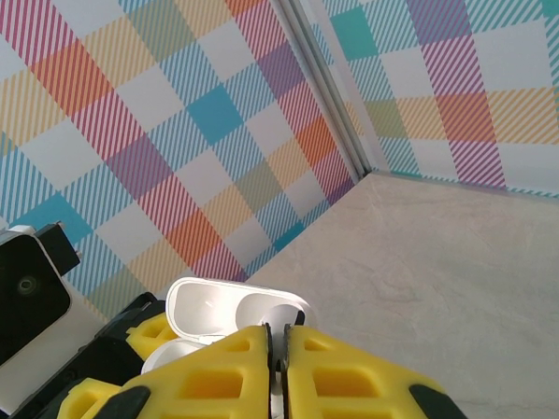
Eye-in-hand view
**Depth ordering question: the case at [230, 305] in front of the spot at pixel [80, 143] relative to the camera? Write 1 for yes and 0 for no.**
1

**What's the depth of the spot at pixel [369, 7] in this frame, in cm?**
approx. 60.8 centimetres

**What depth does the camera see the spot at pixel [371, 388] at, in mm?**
approx. 68 millimetres

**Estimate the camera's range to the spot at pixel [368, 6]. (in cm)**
approx. 60.8 centimetres

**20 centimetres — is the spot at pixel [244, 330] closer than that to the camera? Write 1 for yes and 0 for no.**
1

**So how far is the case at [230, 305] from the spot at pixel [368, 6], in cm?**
approx. 63.3 centimetres

